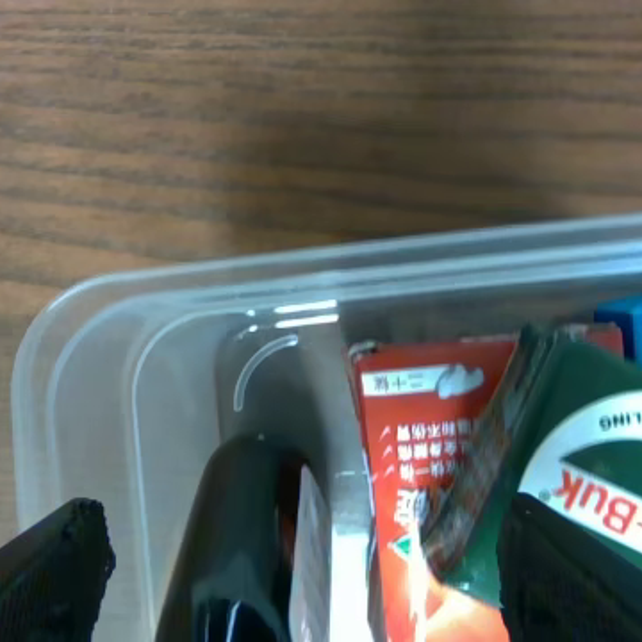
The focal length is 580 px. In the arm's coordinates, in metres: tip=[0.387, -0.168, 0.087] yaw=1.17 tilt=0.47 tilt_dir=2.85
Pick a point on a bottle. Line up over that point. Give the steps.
Bottle: pixel (245, 596)
Where the gripper would land: (299, 450)
Gap right in the picture ~ -0.009 m
Gap up in the picture ~ -0.020 m
Picture right, in the arm's axes = (cos(yaw), sin(yaw)) = (cos(1.17), sin(1.17)) = (0.390, 0.921)
Picture up, in the arm's axes = (-sin(yaw), cos(yaw)) = (-0.921, 0.390)
Move = gap right * picture right + gap up * picture up = -0.009 * (0.390, 0.921) + (-0.020) * (-0.921, 0.390) = (0.015, -0.016) m
New position = tip + move = (0.387, -0.168) + (0.015, -0.016) = (0.402, -0.184) m
Length of the move = sqrt(0.015**2 + (-0.016)**2) = 0.022 m
Lined up before the move (within 0.02 m)? 0.022 >= 0.02, so no
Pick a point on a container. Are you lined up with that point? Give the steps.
Container: pixel (179, 355)
Where the gripper would land: (299, 450)
Gap right in the picture ~ -0.041 m
Gap up in the picture ~ 0.024 m
Picture right, in the arm's axes = (cos(yaw), sin(yaw)) = (cos(1.17), sin(1.17)) = (0.390, 0.921)
Picture up, in the arm's axes = (-sin(yaw), cos(yaw)) = (-0.921, 0.390)
Move = gap right * picture right + gap up * picture up = -0.041 * (0.390, 0.921) + 0.024 * (-0.921, 0.390) = (-0.038, -0.028) m
New position = tip + move = (0.387, -0.168) + (-0.038, -0.028) = (0.349, -0.196) m
Length of the move = sqrt((-0.038)**2 + (-0.028)**2) = 0.047 m
Lined up (within 0.02 m)? 0.047 >= 0.02, so no
